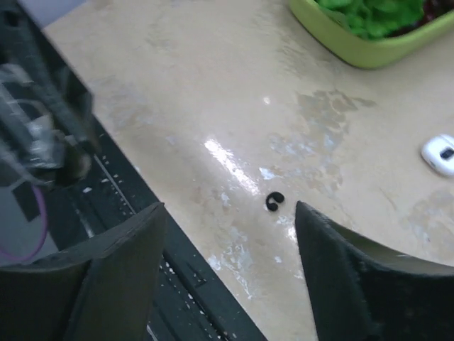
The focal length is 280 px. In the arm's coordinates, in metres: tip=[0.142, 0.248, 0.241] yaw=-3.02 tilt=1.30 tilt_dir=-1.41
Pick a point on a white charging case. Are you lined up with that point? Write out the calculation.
White charging case: pixel (437, 152)
Where the gripper would land if lowered straight down: (252, 262)
Error right in the picture ≈ 0.243 m
Error up in the picture ≈ 0.129 m
Picture right, in the arm's axes = (cos(yaw), sin(yaw)) = (cos(-3.02), sin(-3.02)) = (-0.993, -0.121)
Picture up, in the arm's axes = (-sin(yaw), cos(yaw)) = (0.121, -0.993)
Move = error right · picture right + error up · picture up = 0.243 · (-0.993, -0.121) + 0.129 · (0.121, -0.993) = (-0.226, -0.158) m
New position = tip + move = (0.142, 0.248) + (-0.226, -0.158) = (-0.084, 0.090) m
Length of the move = √((-0.226)² + (-0.158)²) = 0.276 m
Lined up (within 0.02 m)? 0.276 ≥ 0.02, so no
